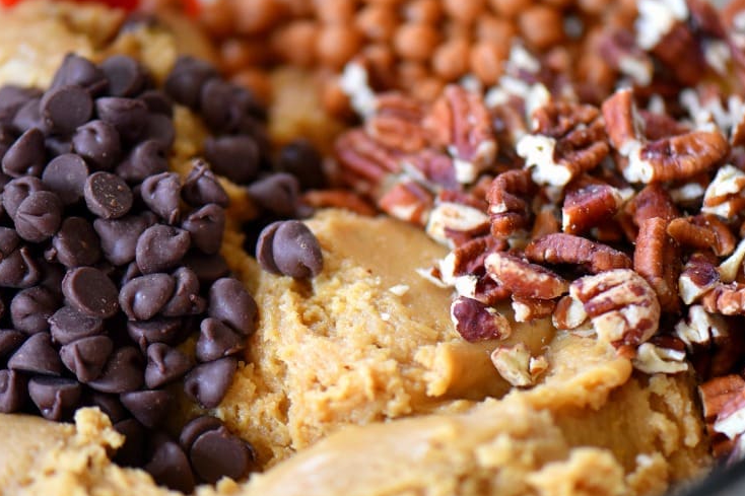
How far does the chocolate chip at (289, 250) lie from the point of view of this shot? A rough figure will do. 20cm
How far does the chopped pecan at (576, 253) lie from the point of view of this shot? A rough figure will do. 20cm
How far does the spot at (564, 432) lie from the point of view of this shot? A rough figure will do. 18cm
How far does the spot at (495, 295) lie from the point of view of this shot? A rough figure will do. 20cm
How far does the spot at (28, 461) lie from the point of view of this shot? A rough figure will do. 19cm
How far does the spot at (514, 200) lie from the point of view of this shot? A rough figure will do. 21cm
